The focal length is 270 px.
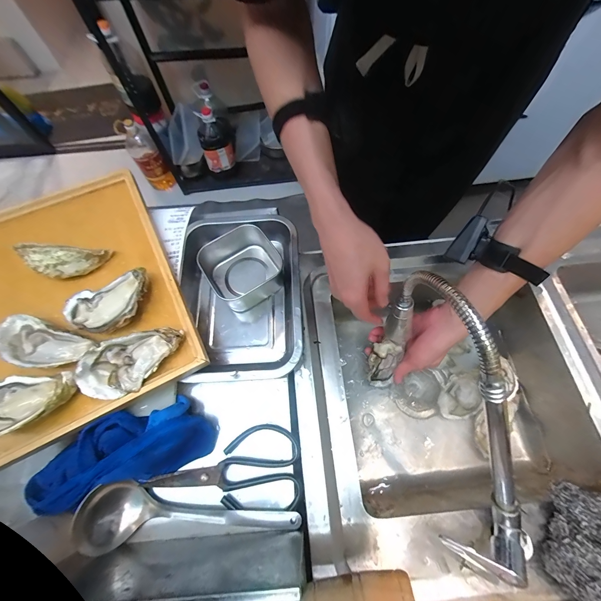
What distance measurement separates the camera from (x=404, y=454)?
1.507ft

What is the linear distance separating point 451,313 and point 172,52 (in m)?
1.73

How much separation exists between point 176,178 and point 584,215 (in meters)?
1.60

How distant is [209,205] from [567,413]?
1.57 meters

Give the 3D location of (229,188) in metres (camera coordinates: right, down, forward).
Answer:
(-0.393, -0.625, 1.512)

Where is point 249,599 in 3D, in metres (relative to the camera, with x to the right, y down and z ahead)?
(-0.039, 0.230, 0.209)

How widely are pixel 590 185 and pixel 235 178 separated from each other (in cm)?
150.0

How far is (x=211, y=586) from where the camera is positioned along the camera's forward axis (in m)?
0.27

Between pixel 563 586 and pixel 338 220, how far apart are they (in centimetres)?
45.0

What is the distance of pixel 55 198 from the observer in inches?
17.02

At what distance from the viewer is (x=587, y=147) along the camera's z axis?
285mm

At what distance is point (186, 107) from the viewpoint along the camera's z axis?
1.41m

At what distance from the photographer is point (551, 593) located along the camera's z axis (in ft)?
0.95

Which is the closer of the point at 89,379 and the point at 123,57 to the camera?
the point at 89,379

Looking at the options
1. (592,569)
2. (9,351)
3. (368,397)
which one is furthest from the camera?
(368,397)

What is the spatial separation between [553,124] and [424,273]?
1041mm

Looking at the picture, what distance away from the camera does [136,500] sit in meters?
0.32

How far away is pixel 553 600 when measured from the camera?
0.29 meters

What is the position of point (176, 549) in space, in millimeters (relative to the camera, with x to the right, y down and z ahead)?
(-138, 278, 302)

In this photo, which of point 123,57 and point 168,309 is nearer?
point 168,309

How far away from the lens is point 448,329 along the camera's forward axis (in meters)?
0.42

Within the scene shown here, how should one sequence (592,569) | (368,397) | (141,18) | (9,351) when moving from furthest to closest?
(141,18), (368,397), (9,351), (592,569)

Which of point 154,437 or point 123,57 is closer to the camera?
point 154,437
